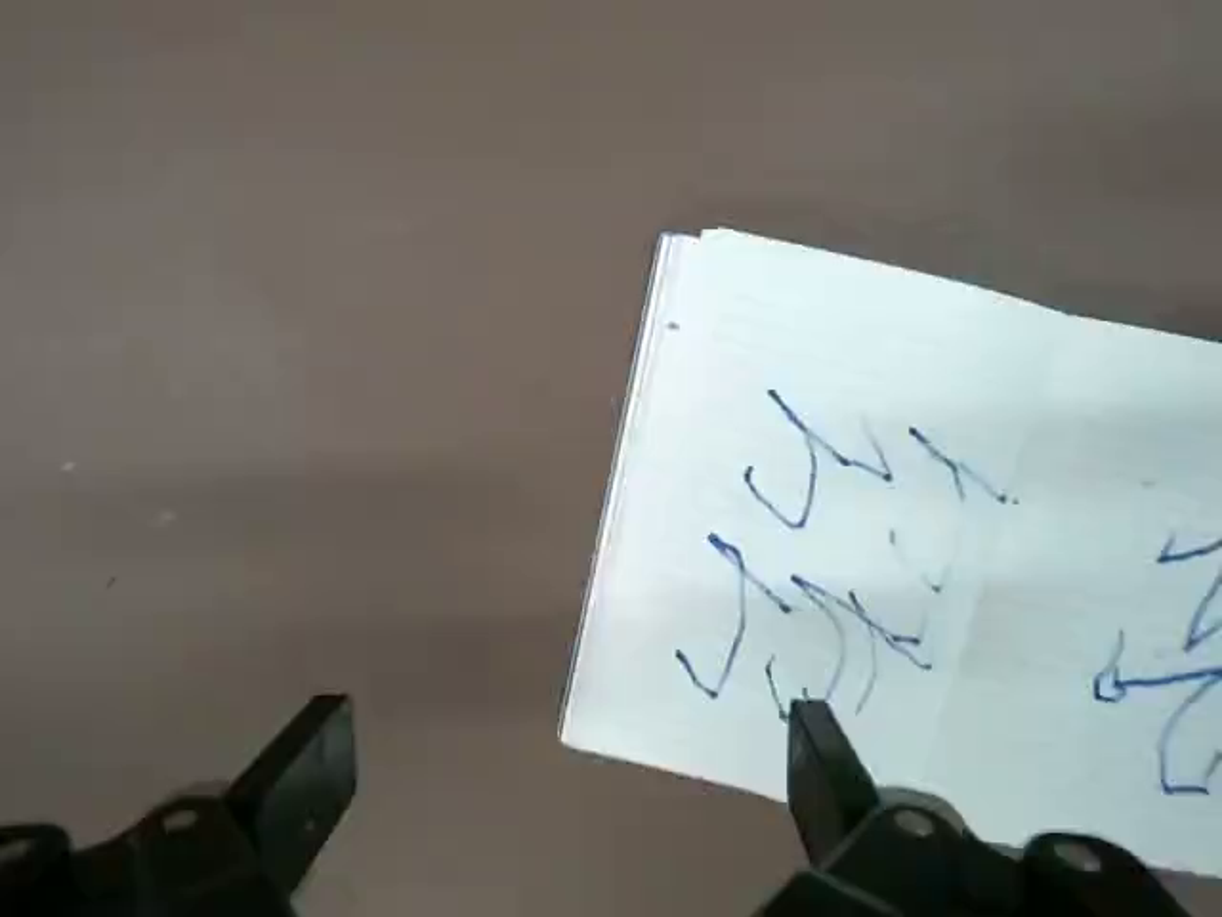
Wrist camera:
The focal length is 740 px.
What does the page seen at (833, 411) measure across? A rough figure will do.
146 millimeters
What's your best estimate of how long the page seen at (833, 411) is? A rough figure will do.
215 millimeters
